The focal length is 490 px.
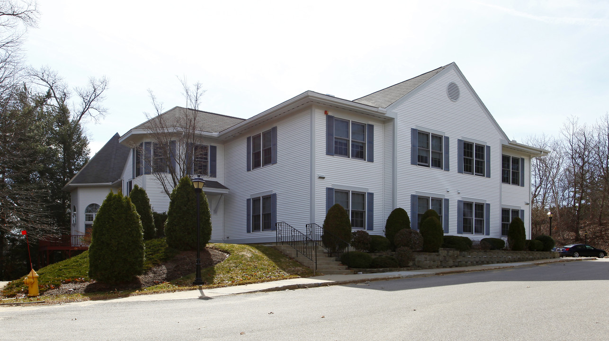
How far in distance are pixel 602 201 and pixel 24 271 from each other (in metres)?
50.4

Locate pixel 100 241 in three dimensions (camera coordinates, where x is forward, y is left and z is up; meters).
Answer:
(13.93, 5.81, -2.03)

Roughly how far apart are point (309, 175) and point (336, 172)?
4.28ft

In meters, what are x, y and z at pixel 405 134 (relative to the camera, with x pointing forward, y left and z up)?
(22.16, -4.55, 1.62)

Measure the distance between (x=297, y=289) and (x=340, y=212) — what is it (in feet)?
17.5

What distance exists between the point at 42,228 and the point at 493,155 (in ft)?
87.2

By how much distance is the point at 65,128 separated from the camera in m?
40.0

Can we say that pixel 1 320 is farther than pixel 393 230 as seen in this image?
No

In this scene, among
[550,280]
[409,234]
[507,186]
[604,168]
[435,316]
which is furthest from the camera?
[604,168]

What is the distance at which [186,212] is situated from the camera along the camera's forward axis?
56.1ft

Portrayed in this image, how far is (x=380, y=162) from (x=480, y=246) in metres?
6.97

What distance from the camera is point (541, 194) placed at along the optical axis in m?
53.8

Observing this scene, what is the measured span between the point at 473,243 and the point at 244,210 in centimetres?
1138

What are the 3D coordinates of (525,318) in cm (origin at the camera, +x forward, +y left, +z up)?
(790, -357, -238)

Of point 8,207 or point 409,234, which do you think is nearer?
point 409,234

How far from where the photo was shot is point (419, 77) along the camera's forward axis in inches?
982

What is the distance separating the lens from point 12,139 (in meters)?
23.1

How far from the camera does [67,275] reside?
15109 millimetres

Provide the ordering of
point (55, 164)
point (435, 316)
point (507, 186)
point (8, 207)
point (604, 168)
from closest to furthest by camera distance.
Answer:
1. point (435, 316)
2. point (8, 207)
3. point (507, 186)
4. point (55, 164)
5. point (604, 168)

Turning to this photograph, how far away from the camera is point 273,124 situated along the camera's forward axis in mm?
22078

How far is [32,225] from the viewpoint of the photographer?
77.3 ft

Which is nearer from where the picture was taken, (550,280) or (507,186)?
(550,280)

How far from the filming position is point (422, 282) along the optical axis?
1436cm
